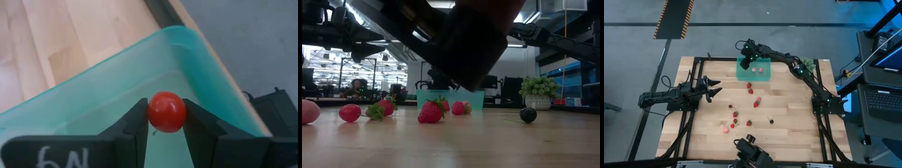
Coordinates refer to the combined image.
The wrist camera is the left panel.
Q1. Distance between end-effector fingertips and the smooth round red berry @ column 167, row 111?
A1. 2.2 centimetres.

